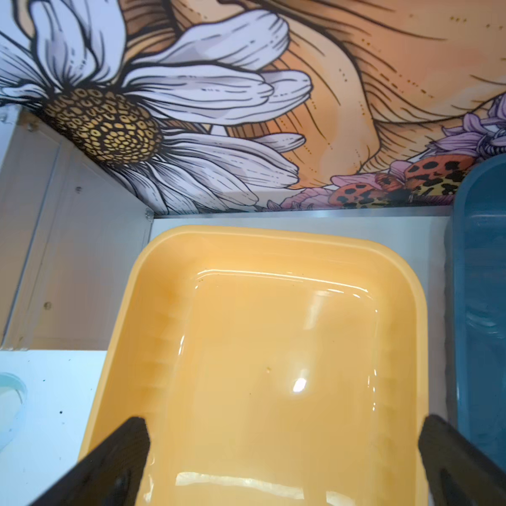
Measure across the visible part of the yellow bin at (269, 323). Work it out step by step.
Actual size ~ 25.1 cm
Edge pixels: (103, 365), (427, 365)
Size in the image = 427 - 103 = 324 px
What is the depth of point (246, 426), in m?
0.27
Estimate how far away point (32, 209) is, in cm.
21.6
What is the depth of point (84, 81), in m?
0.19
